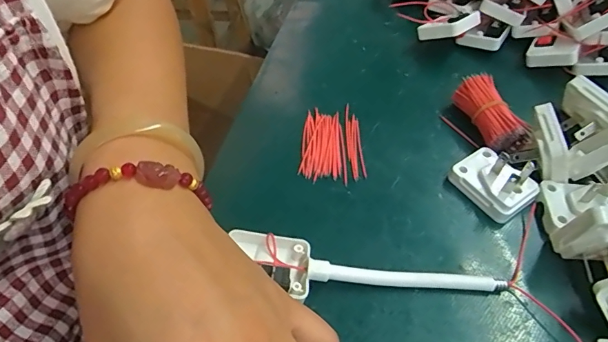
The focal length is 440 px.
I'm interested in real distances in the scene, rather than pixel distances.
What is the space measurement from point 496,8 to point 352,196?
8.57 inches

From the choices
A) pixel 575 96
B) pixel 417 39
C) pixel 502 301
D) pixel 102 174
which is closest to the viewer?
pixel 102 174

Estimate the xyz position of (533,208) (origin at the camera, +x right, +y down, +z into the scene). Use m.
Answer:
(0.146, 0.024, 0.279)

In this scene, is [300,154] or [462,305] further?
[300,154]

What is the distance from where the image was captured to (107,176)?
0.578 feet

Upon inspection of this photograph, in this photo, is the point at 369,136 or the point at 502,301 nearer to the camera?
the point at 502,301

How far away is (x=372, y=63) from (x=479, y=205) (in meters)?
0.154

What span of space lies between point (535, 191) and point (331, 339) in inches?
6.75

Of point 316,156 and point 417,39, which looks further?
point 417,39

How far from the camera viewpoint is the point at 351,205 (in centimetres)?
28.2

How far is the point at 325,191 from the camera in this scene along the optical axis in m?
0.288

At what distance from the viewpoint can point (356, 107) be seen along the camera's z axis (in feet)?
1.099

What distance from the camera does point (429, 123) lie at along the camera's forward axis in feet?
1.082

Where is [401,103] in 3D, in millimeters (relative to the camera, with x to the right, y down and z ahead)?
(77, -53, 344)

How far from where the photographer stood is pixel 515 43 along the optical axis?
1.275 feet

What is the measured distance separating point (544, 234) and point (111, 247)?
0.805 ft

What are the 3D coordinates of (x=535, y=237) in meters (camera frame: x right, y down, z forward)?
(0.144, 0.041, 0.272)

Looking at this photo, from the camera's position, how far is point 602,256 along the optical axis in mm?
252

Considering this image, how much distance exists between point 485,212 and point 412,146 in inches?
2.66

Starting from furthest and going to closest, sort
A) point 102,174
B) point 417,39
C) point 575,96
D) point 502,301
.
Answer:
point 417,39, point 575,96, point 502,301, point 102,174

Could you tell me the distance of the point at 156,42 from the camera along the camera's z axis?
28.2 cm

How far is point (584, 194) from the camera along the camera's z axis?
26.8 cm

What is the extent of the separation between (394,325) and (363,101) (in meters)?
0.172
